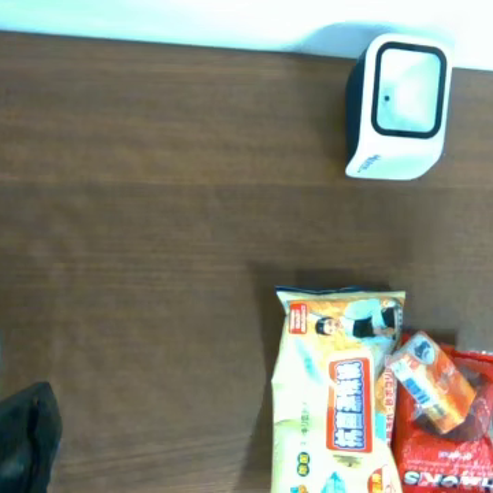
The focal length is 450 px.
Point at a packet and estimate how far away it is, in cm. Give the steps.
Pixel: (332, 382)
Edge pixels: (272, 390), (394, 392)
Apparent span = √((394 − 272)² + (392 − 390)²) = 122 px
Real span ≈ 11.4 cm
Depth = focal length × real span / apparent span = 450 × 11.4 / 122 = 42.0 cm
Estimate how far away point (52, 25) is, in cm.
43.3
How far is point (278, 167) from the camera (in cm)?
46.7
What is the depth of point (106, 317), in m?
0.411
